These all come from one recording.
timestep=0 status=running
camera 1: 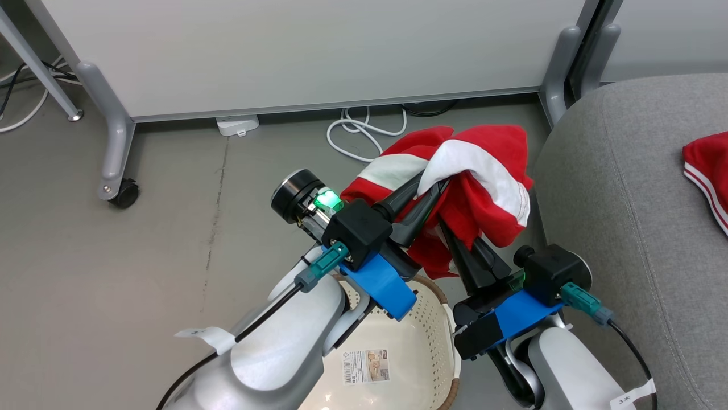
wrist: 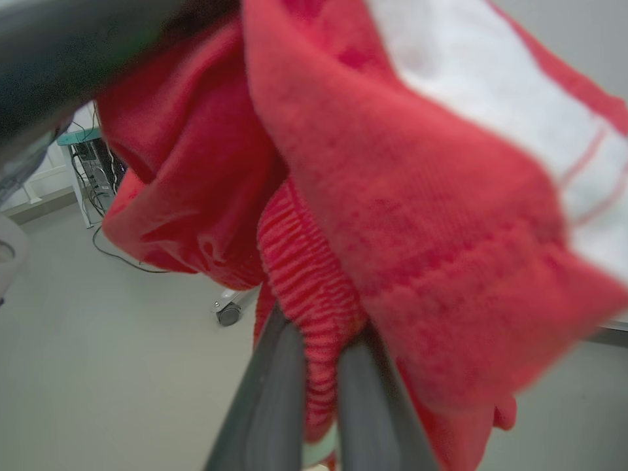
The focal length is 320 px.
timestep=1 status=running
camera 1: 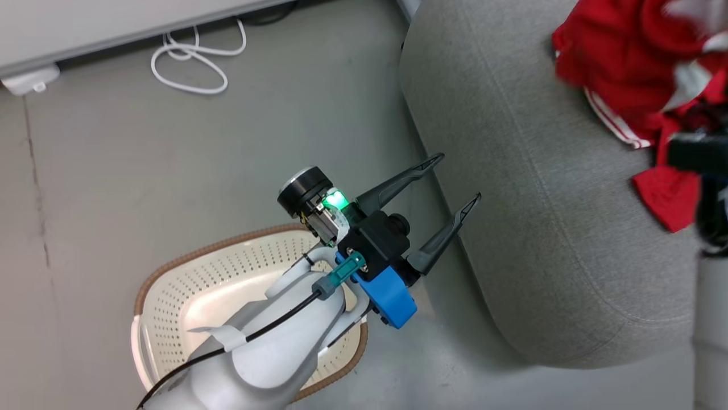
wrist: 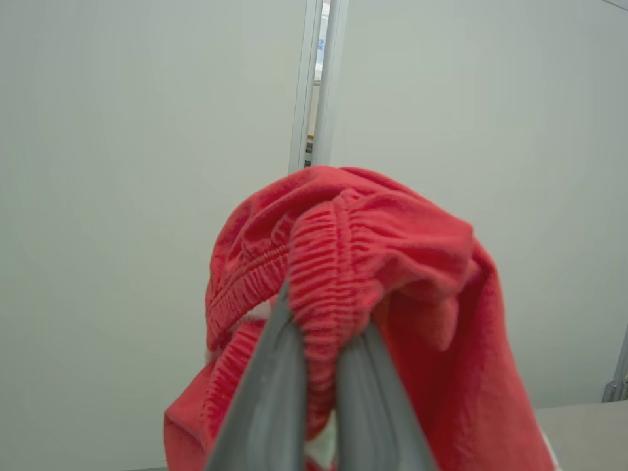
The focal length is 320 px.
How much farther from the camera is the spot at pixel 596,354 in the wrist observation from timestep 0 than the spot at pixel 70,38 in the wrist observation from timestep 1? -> 11.0 cm
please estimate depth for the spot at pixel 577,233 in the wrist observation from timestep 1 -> about 79.4 cm
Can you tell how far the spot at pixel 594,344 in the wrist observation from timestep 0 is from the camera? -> about 62.4 cm
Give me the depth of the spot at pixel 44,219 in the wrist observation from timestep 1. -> about 53.4 cm
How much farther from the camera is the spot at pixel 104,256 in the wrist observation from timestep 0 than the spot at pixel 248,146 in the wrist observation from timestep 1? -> 84.7 cm
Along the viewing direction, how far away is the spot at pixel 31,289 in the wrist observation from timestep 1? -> about 54.5 cm
